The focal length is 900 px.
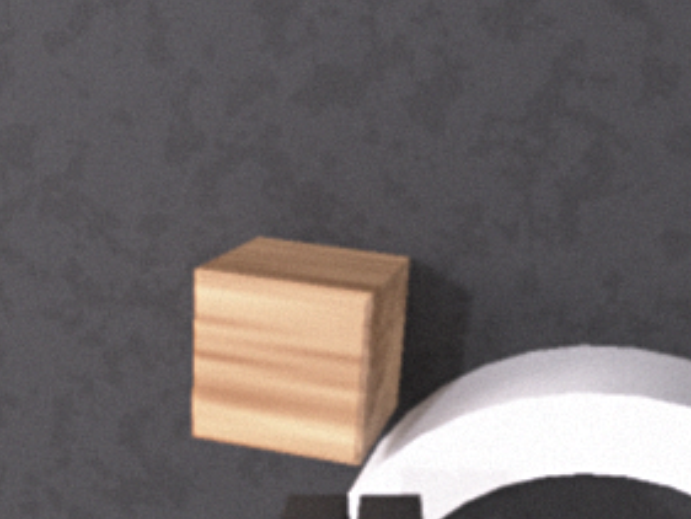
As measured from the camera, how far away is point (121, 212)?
0.173 metres

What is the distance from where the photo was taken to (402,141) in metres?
0.155

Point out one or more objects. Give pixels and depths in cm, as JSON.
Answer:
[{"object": "block", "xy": [298, 348], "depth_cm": 13.8}]

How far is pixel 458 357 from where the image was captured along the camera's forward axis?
0.160m

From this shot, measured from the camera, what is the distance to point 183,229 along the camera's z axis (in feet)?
0.557

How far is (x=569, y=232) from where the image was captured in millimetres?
150

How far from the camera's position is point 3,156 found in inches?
6.96

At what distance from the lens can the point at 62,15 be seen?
16.7 cm
